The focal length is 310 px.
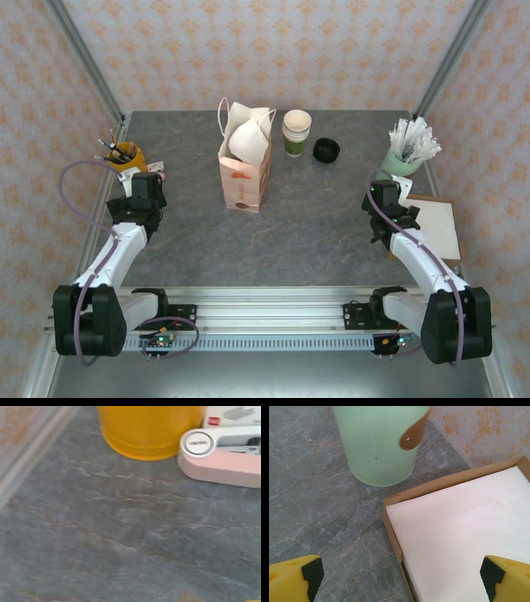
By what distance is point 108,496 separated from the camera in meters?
0.258

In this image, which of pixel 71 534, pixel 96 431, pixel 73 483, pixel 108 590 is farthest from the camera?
pixel 96 431

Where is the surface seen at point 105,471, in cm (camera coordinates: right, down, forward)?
(-2.2, -2.8, 26.9)

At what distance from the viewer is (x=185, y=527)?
9.48 inches

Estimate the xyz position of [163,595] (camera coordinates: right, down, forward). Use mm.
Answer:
(23, 64, 219)

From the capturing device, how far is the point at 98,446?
0.282 m

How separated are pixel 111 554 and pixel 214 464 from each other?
0.102 m

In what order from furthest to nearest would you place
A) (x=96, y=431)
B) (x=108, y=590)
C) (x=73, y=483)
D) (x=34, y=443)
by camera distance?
(x=34, y=443) > (x=96, y=431) > (x=73, y=483) > (x=108, y=590)

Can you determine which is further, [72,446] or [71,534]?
[72,446]

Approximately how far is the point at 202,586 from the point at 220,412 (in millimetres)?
142

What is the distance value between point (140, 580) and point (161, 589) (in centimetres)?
1.6

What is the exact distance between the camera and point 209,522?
9.50 inches

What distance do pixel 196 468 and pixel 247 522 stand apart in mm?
55

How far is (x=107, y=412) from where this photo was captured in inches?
9.29

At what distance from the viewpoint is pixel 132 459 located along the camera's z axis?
272mm

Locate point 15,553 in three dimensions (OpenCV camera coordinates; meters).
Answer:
(-0.095, 0.041, 0.241)

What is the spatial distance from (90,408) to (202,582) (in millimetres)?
193

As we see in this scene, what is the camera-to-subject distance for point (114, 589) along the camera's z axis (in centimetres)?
22.3

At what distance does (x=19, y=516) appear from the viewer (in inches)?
10.07

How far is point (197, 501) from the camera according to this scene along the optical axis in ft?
0.820

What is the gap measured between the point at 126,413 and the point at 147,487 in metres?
0.065

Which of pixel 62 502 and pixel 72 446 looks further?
pixel 72 446

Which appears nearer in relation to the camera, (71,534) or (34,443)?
(71,534)
